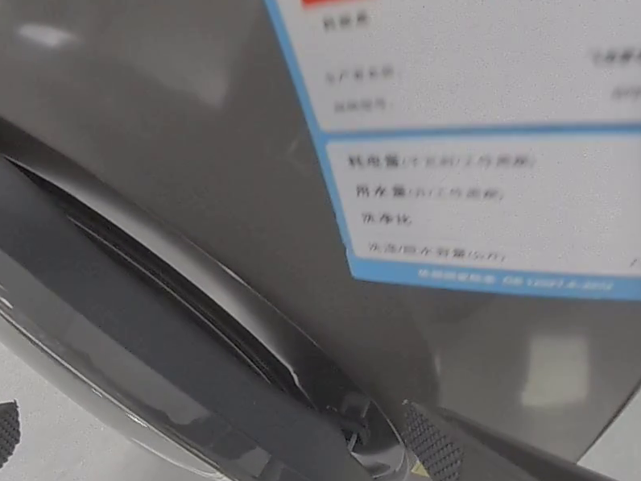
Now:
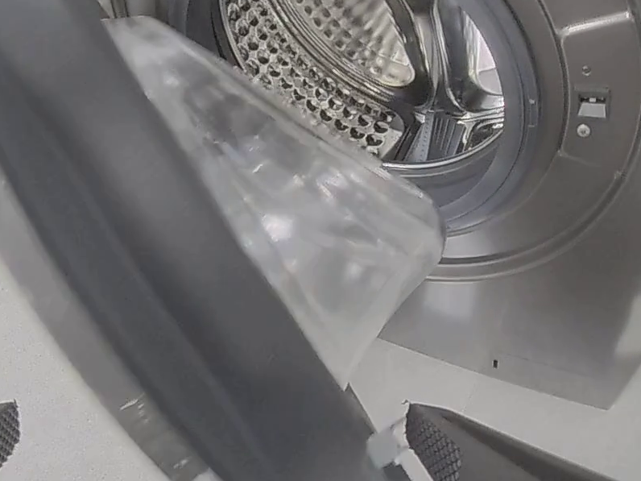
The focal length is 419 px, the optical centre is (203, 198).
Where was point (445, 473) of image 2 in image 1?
on the gripper
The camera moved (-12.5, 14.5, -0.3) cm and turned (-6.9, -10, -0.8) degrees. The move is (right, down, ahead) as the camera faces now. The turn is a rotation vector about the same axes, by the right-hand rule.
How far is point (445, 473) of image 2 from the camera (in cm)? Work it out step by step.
Match in image 1: it moves with the camera, so can't triangulate
Depth ~ 8.1 cm
